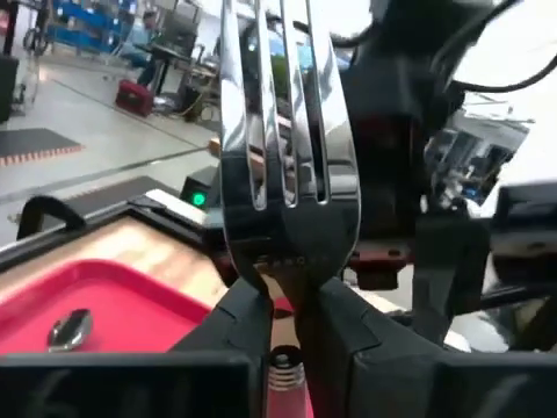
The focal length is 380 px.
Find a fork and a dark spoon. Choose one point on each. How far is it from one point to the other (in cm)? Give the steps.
Fork: pixel (276, 138), depth ~ 8.1 cm
Dark spoon: pixel (67, 329), depth ~ 41.1 cm
Gap across the image ~ 25.3 cm
Depth gap = 41.1 - 8.1 = 33.0 cm
Straight-line distance = sqrt(gap across the image**2 + depth gap**2) = sqrt(25.3**2 + 33.0**2) = 41.6 cm
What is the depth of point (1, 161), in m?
2.497
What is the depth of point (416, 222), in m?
0.193
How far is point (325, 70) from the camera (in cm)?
8.6
